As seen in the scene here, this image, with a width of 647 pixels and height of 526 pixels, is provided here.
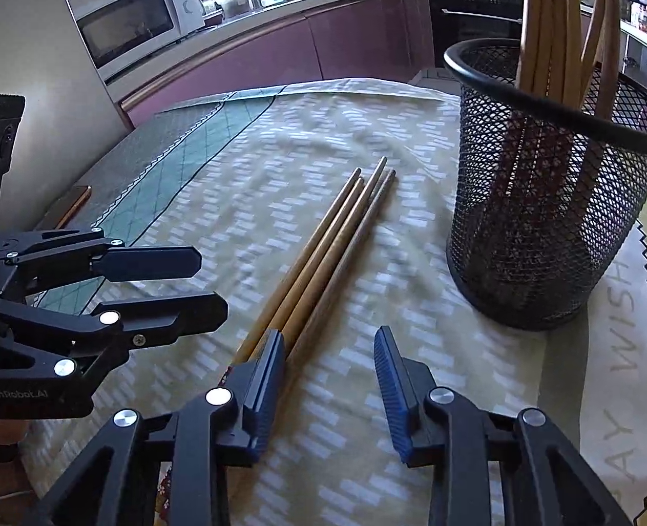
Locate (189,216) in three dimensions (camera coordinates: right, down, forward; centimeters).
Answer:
(-9.9, -3.4, 21.6)

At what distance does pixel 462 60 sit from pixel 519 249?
0.067 meters

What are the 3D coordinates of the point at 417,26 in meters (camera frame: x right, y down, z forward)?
(0.653, -1.658, 1.676)

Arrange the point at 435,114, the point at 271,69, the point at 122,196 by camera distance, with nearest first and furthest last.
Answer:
the point at 435,114, the point at 122,196, the point at 271,69

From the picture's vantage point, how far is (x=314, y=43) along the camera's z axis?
93.2 centimetres

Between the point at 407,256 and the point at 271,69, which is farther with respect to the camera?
the point at 271,69

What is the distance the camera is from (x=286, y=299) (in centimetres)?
14.7

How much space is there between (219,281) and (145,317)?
0.068m

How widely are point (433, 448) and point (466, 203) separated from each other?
0.287 ft

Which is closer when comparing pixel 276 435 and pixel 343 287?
pixel 276 435

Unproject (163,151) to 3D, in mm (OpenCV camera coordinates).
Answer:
(-186, -129, 313)

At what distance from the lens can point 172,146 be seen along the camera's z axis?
31.5 centimetres

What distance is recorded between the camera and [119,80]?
46.2 centimetres

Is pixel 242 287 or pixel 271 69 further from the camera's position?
pixel 271 69

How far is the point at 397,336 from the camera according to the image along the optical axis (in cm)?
12.9

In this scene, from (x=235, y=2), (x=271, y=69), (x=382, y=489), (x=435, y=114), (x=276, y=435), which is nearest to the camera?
(x=382, y=489)

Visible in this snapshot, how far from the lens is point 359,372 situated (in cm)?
12.2

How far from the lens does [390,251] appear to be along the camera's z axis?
15.7 cm

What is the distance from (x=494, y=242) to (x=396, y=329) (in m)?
0.055

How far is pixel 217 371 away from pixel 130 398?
0.190ft

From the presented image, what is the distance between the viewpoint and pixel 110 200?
0.907 ft

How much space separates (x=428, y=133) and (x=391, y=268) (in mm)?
133

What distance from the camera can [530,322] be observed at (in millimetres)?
111
